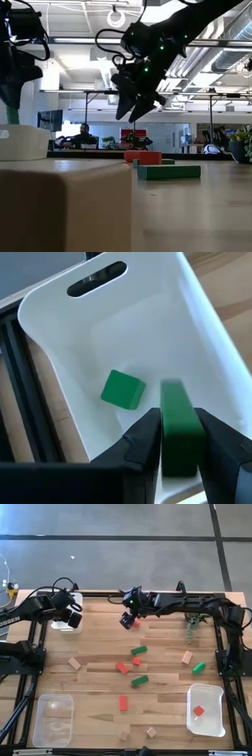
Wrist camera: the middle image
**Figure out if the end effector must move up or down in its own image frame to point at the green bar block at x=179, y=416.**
Up

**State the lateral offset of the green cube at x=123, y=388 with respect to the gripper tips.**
Left: 1.7 in

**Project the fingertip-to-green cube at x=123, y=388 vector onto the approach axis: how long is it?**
Approximately 4.0 in

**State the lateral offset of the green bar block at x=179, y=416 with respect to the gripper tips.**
Left: 0.1 in

